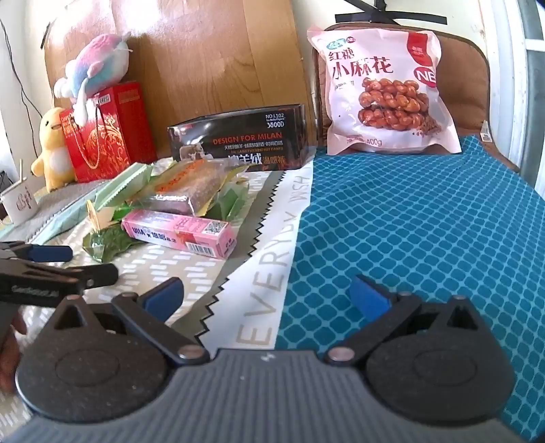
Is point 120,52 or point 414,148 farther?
point 120,52

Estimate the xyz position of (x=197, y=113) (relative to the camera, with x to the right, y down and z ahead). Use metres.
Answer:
(-0.145, -0.220, 0.487)

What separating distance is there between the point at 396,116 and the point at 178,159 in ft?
1.084

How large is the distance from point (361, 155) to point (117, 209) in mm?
314

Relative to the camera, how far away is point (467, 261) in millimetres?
136

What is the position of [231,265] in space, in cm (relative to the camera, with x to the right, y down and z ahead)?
(-2.5, 3.5, 18.2)

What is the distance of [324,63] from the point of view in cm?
37.7

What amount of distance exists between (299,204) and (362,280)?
13.3 cm

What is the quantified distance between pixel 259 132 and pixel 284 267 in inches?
8.56

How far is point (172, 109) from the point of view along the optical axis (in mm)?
488

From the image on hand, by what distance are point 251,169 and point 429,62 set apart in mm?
338

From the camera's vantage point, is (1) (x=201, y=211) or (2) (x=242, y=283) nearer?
(2) (x=242, y=283)

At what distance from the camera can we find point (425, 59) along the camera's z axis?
0.929 ft

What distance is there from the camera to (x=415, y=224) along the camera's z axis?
0.596ft

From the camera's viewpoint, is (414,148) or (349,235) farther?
(414,148)

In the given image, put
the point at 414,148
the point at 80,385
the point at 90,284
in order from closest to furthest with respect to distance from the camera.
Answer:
the point at 80,385, the point at 90,284, the point at 414,148

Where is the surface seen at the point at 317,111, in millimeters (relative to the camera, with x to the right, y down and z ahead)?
(98, -200, 441)

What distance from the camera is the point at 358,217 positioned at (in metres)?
0.204

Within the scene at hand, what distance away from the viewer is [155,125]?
0.511 meters

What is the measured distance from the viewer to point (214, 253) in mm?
188

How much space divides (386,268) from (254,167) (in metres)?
0.243

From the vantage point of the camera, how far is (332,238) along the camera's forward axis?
7.33 inches

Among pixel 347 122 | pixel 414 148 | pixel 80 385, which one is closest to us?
pixel 80 385
